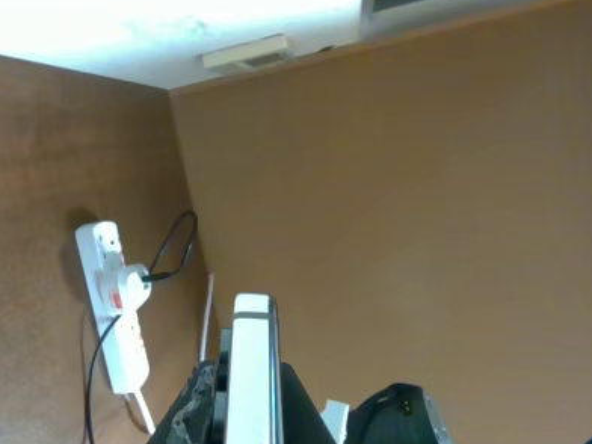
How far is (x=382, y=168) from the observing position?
0.890 metres

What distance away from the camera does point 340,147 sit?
0.895m

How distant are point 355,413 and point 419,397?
0.136 ft

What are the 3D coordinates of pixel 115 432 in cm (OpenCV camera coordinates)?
(-21.2, 24.8, 56.2)

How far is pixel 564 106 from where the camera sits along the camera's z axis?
2.742 feet

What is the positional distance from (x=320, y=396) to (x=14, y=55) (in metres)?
0.792

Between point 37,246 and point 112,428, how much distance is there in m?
0.236

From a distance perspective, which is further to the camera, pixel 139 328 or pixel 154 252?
pixel 154 252

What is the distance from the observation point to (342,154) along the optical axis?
0.897 m

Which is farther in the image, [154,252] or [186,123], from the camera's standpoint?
[186,123]

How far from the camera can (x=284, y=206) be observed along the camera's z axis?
3.042ft

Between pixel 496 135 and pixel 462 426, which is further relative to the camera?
pixel 462 426

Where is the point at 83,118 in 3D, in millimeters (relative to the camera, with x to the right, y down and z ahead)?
(-271, -132, 603)

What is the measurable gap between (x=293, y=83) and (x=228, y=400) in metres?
0.867

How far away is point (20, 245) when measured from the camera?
454mm

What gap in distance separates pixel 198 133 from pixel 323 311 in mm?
418

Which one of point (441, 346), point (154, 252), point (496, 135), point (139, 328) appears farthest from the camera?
point (441, 346)

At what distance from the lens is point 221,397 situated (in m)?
0.075

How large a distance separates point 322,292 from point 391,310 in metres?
0.131

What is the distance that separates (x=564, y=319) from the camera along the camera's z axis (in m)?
0.882

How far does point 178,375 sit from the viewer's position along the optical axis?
30.00 inches

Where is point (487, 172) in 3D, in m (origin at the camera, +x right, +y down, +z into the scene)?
(0.324, -0.084, 0.866)

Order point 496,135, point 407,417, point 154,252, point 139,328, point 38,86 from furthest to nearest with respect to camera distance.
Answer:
point 496,135 > point 154,252 > point 139,328 > point 38,86 > point 407,417
